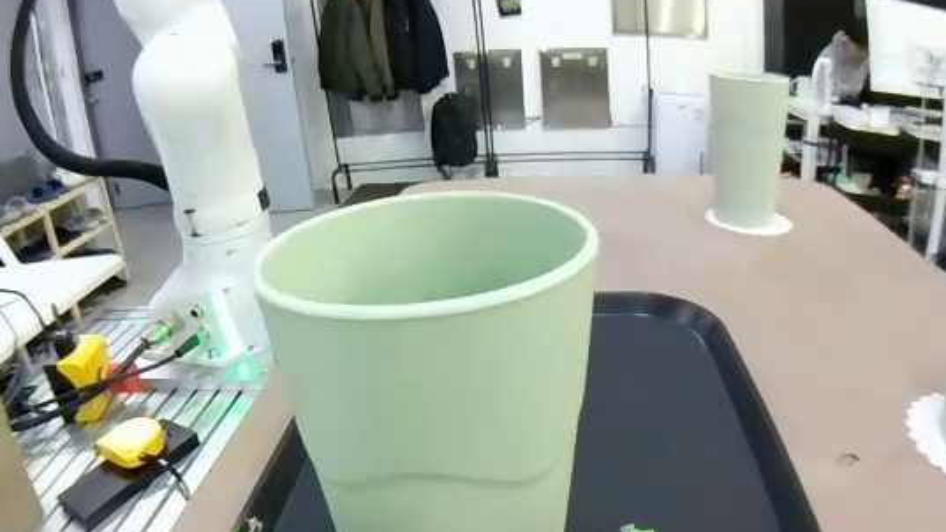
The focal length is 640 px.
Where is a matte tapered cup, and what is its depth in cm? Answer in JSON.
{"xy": [420, 314], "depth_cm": 12.1}
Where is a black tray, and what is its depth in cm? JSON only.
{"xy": [679, 451], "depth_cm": 31.6}
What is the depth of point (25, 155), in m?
2.885
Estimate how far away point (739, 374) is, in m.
0.346
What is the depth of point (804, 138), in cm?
248.6
